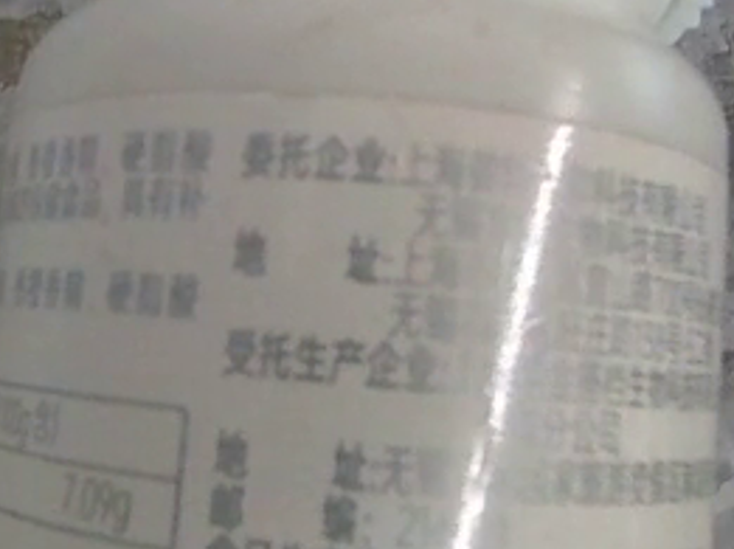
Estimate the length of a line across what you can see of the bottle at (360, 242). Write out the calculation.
Real size ≈ 4.2 cm
Endpoints: (0, 226), (724, 260)
Size in pixels = √((724 − 0)² + (260 − 226)²) = 725 px
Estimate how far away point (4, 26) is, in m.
0.346
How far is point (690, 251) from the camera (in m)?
0.061
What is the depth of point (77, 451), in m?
0.055
